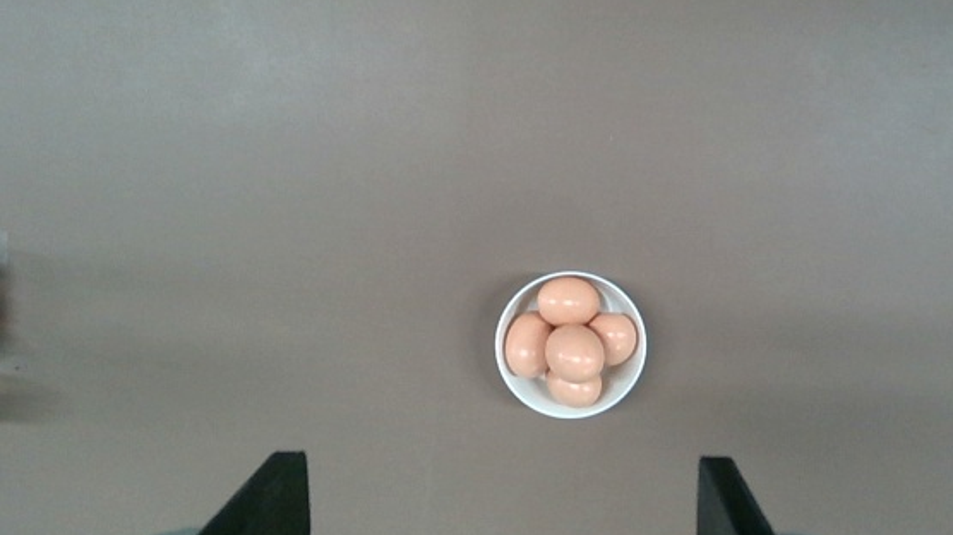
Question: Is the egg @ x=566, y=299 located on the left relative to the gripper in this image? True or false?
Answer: false

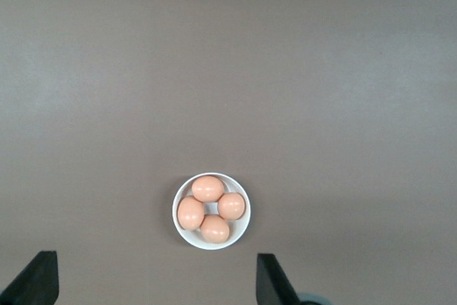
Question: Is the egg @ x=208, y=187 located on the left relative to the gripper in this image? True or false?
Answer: false

